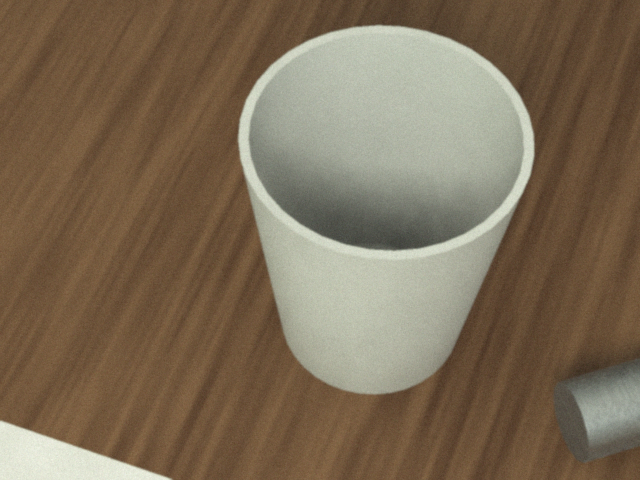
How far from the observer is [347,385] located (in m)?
0.56

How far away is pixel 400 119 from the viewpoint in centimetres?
55.2

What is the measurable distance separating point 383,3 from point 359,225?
11.7 cm

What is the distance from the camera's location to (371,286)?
494mm

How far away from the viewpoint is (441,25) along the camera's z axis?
26.03 inches

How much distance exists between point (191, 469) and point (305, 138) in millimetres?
113

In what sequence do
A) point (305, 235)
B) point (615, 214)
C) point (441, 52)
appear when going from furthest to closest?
point (615, 214) > point (441, 52) > point (305, 235)

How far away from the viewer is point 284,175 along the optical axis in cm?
54.7

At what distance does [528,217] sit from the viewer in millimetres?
610

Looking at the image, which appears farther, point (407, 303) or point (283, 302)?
point (283, 302)

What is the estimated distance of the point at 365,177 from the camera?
0.57m

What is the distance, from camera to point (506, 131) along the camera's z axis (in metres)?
0.52

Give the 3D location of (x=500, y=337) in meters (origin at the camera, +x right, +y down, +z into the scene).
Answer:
(0.062, 0.033, 0.581)

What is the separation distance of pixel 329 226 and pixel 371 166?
0.03 meters

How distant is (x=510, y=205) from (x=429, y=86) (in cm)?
6.5

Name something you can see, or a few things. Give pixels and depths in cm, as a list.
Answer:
- cup (381,181): 57.4 cm

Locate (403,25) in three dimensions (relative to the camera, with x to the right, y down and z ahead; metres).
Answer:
(0.032, -0.083, 0.661)

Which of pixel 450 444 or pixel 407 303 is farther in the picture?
pixel 450 444
